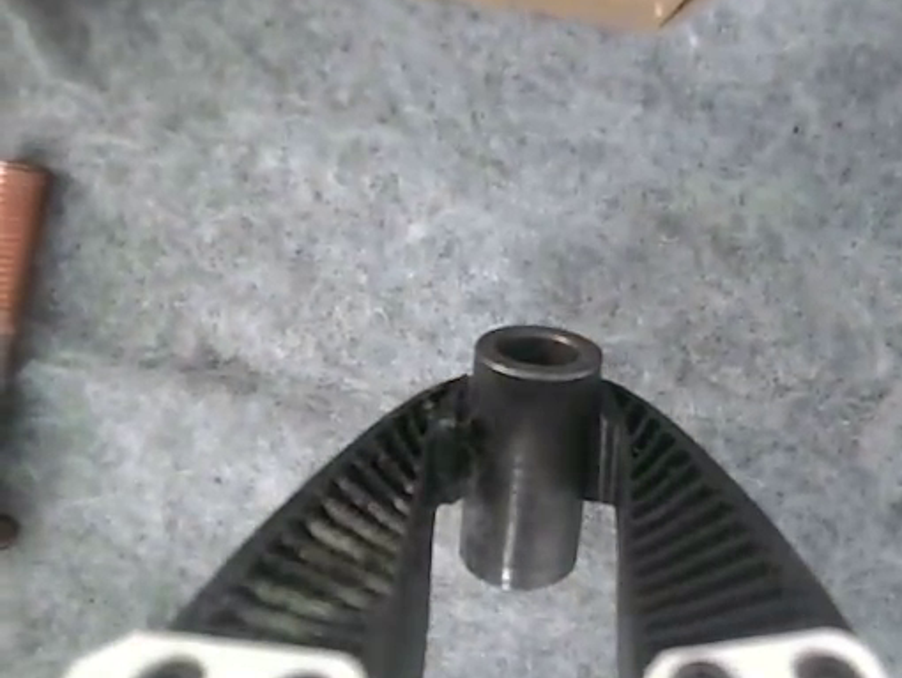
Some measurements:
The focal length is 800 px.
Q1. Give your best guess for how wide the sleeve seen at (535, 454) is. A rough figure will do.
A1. 2 centimeters

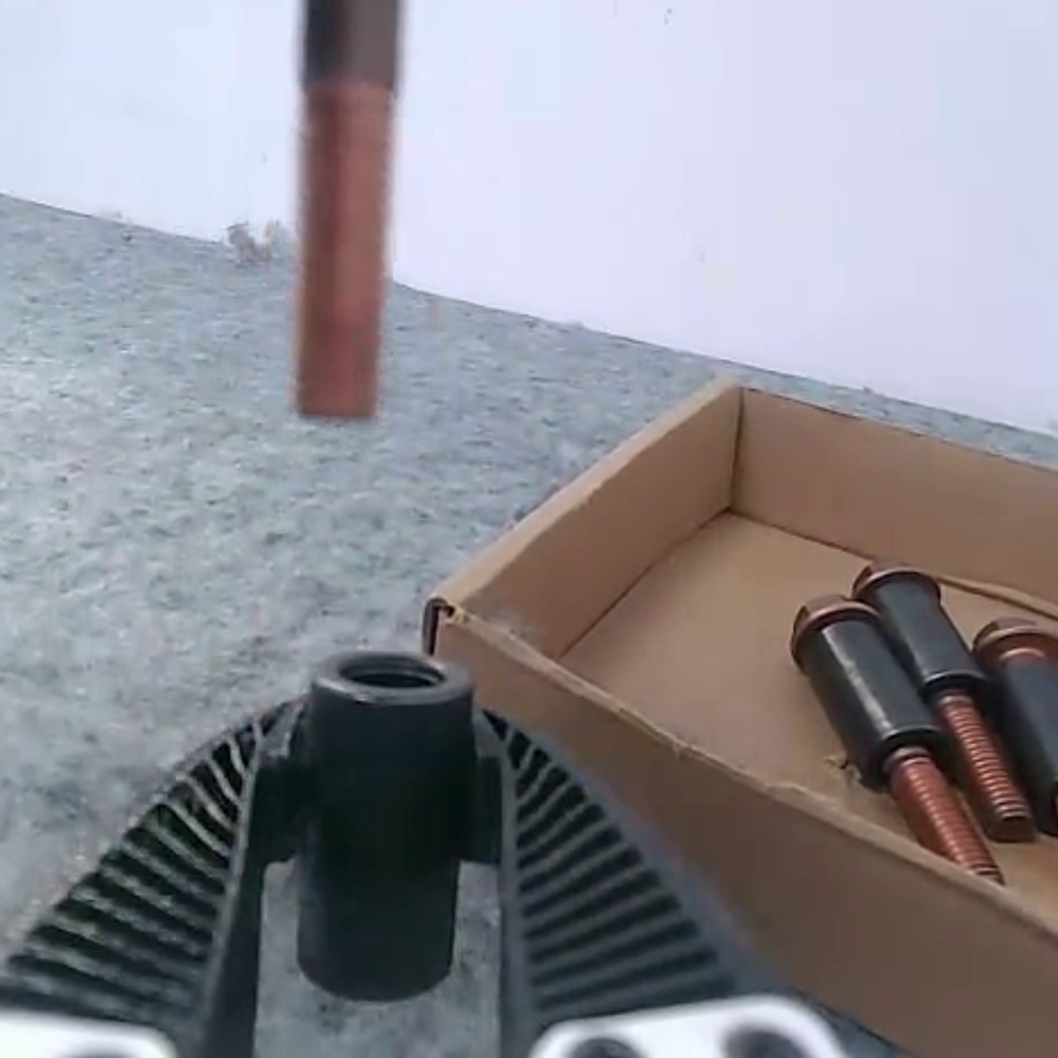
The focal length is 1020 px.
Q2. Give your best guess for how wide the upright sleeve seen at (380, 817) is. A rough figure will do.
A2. 2 centimeters

